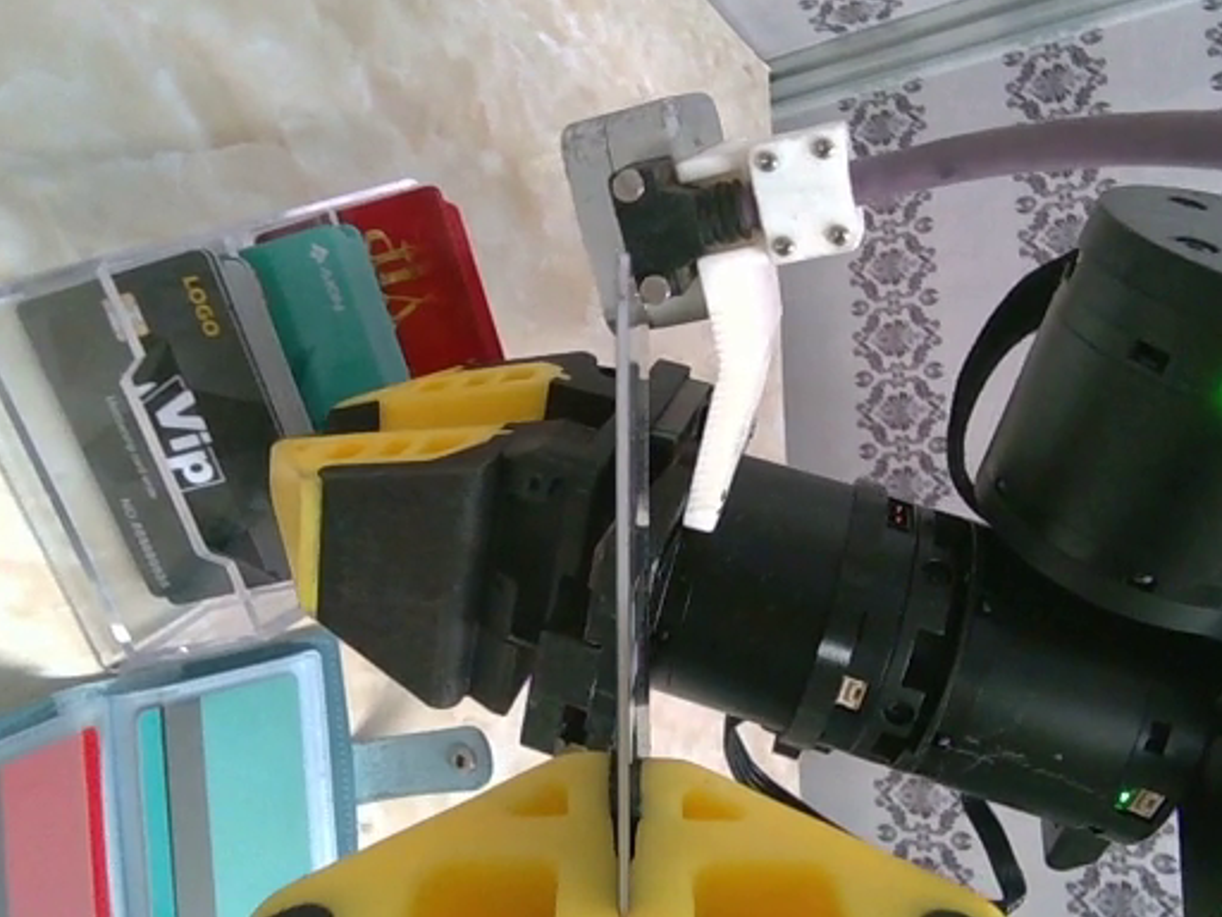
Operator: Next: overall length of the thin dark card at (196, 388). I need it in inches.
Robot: Based on the photo, the length of the thin dark card at (196, 388) is estimated at 3.4 in.
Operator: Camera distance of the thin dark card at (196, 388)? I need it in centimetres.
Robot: The camera is separated from the thin dark card at (196, 388) by 23.7 cm.
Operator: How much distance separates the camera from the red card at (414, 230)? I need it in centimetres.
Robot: Looking through the camera, the red card at (414, 230) is about 27.9 cm away.
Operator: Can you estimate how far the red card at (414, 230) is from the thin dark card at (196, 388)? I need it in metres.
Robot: The actual distance between the thin dark card at (196, 388) and the red card at (414, 230) is close to 0.080 m.
